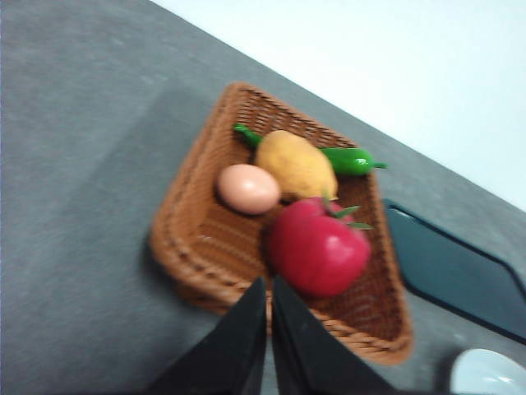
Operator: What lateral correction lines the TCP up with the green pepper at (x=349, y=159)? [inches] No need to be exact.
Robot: 4 inches to the right
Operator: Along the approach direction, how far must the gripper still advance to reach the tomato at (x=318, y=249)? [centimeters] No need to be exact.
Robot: 13 centimeters
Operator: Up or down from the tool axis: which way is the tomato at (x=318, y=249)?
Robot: down
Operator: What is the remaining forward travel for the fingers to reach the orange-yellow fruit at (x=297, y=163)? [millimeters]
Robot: 243 millimeters
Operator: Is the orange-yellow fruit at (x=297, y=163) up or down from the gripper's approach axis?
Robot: down
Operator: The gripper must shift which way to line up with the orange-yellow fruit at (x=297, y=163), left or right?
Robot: right
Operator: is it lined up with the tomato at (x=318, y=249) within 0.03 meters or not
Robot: no
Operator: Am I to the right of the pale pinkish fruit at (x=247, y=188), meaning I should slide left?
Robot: yes
